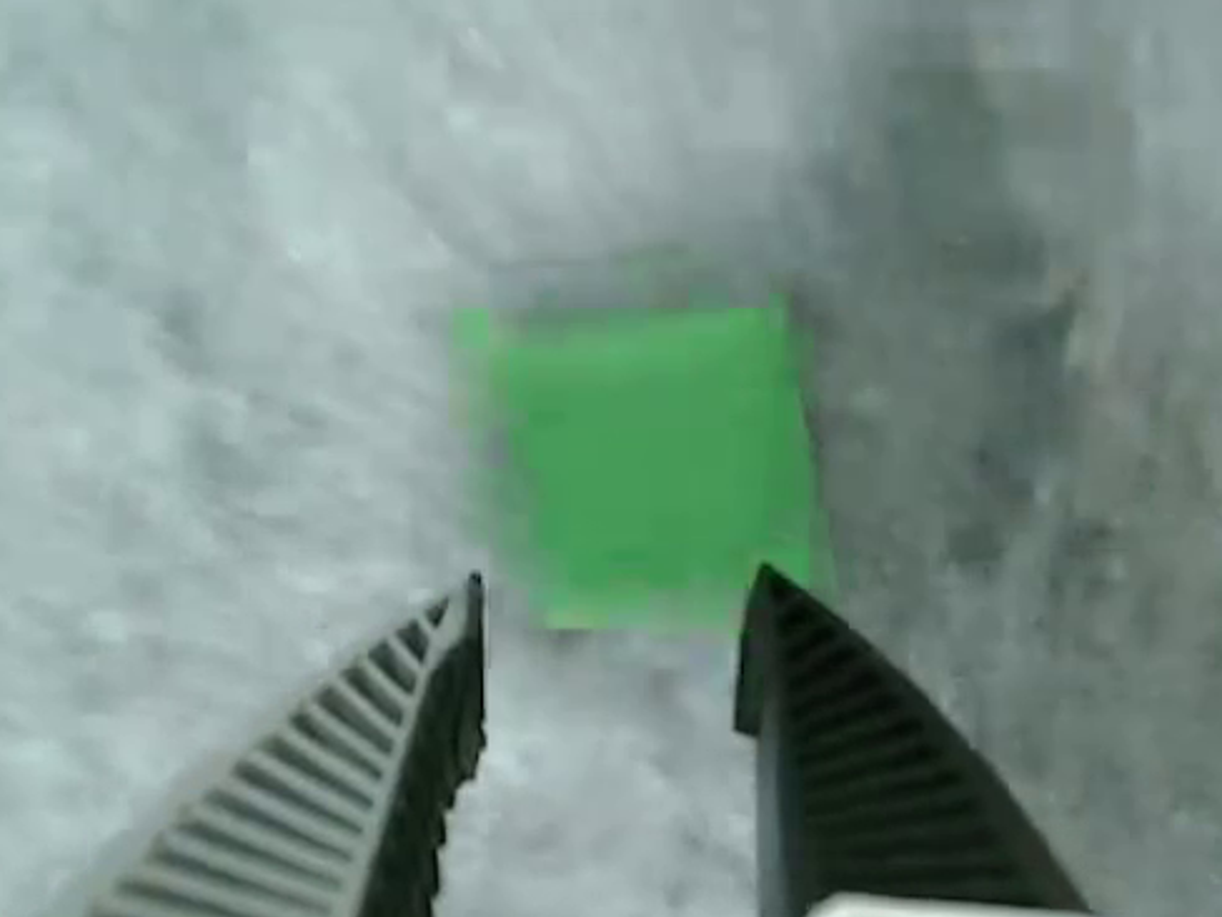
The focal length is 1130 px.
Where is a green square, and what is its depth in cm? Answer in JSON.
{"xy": [654, 477], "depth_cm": 13.9}
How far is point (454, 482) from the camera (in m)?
0.146
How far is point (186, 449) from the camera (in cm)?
14.9
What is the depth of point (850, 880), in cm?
8.3
